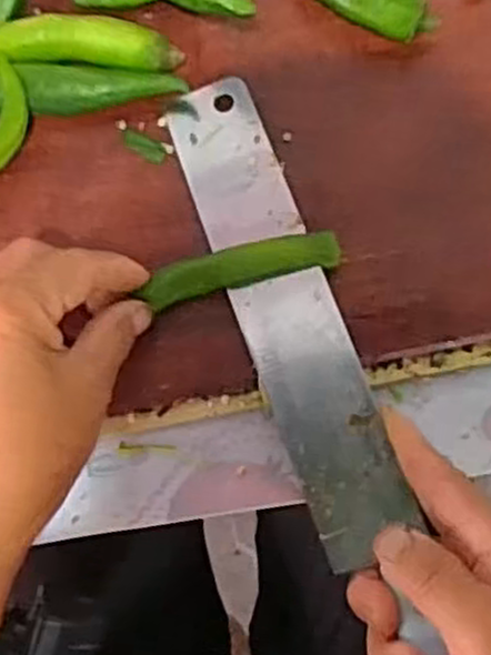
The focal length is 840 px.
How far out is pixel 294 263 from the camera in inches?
14.87

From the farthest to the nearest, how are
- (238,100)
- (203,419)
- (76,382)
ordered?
(238,100), (203,419), (76,382)

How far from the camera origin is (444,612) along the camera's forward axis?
0.964ft

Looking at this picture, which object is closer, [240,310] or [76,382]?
[76,382]

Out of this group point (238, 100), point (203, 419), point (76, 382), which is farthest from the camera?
point (238, 100)

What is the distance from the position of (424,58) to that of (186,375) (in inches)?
7.40

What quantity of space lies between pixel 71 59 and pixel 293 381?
0.599ft

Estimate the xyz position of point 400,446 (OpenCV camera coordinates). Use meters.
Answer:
(0.064, 0.049, 0.341)

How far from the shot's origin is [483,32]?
16.41 inches

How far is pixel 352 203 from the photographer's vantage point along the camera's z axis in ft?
1.28

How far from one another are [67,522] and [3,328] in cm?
9.6

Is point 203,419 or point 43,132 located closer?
point 203,419

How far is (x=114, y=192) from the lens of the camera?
0.40 meters

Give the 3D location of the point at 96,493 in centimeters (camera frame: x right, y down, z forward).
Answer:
(-6.5, 7.3, 36.3)

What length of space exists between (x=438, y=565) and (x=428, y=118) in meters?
0.21

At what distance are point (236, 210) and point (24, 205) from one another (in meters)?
0.10

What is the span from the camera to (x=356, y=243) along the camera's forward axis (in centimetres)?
38.5

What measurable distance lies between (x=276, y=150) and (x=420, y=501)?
0.17 meters

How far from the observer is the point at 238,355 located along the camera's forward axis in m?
0.37

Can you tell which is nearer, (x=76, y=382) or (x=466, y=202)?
(x=76, y=382)

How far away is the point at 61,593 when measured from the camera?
1.522 feet

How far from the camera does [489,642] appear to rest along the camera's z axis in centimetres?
28.2

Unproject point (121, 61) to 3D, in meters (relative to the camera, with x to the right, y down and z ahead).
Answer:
(-0.057, -0.120, 0.411)
